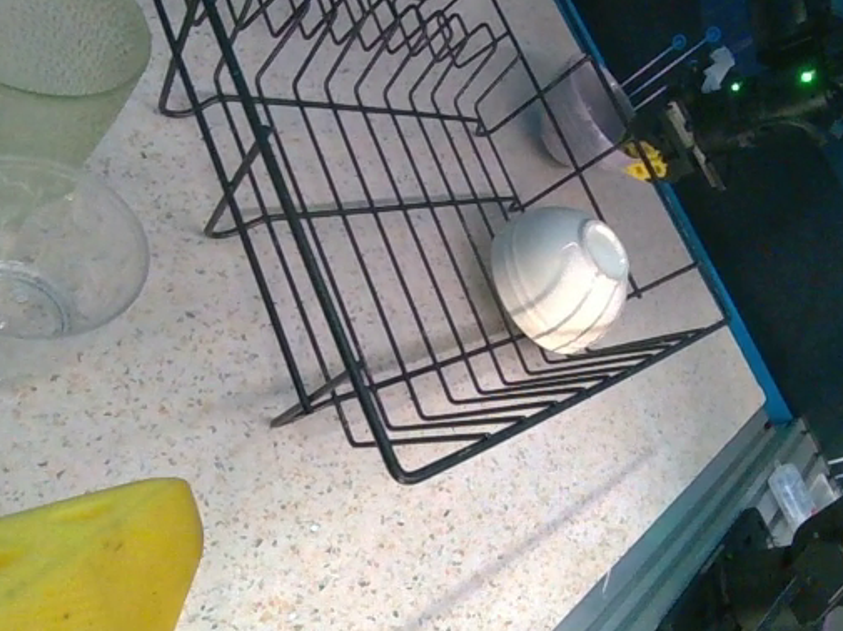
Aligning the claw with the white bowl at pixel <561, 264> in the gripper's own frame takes 1.1 inches right and 5.0 inches down.
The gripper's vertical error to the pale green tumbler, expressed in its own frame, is 1.8 inches up.
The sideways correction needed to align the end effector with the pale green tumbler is 6.5 inches left.
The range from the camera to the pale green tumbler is 9.1 inches.
